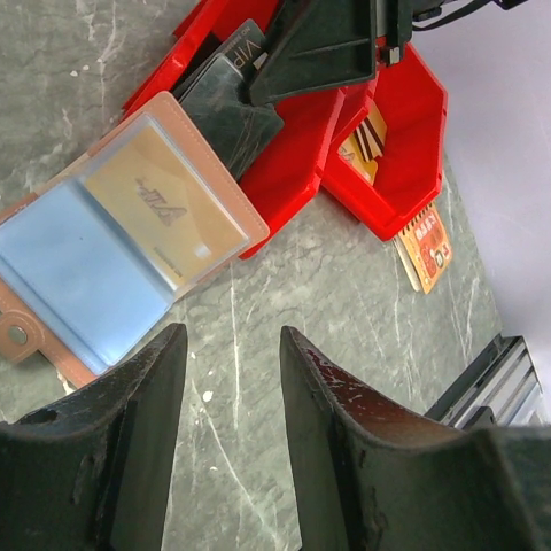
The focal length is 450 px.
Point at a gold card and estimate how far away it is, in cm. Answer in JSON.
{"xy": [147, 186], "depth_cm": 25.8}
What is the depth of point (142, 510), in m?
0.086
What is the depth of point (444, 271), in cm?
56.1
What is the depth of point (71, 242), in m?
0.249
